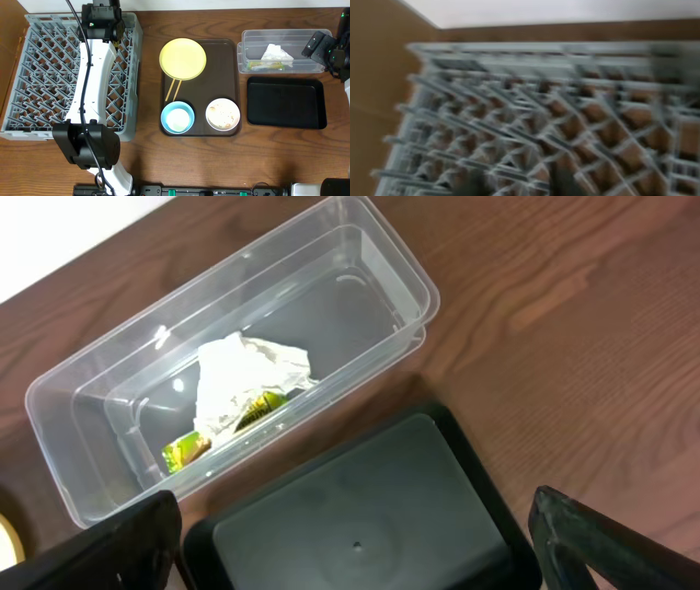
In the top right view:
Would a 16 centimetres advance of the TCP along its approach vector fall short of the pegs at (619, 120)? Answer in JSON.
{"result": true}
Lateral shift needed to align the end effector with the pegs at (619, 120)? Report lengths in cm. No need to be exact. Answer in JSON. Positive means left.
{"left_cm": -13}
